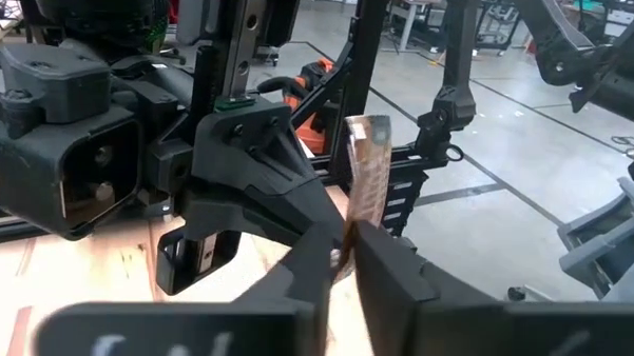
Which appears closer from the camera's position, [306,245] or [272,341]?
[272,341]

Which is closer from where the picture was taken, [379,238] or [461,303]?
[461,303]

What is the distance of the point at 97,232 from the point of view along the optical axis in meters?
0.477

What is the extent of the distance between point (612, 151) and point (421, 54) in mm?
2652

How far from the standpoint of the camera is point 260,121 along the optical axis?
163 millimetres

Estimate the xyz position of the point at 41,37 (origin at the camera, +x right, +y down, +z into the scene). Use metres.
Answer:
(-0.164, -0.084, 0.199)

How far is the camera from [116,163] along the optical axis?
0.149 meters

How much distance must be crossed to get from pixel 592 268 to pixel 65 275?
1.360m

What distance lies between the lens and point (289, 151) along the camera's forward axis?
171 mm

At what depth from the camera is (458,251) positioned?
1.771 m

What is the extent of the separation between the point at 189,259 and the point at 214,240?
18mm

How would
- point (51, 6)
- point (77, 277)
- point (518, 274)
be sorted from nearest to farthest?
point (51, 6)
point (77, 277)
point (518, 274)

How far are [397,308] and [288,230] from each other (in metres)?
0.091

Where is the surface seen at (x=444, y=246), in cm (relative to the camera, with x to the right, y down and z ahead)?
(66.5, 36.1, 178.7)

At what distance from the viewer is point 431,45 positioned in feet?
16.247

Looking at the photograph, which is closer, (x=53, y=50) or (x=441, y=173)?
(x=53, y=50)

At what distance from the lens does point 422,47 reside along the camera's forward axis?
5.058m

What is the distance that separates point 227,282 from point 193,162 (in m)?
0.330

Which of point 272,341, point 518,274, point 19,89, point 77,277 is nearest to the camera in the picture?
point 272,341

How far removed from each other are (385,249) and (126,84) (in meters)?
0.144

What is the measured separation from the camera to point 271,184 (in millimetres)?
149

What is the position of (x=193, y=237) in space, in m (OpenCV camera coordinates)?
(-0.063, 0.030, 0.172)

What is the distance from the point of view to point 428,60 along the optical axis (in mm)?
4760
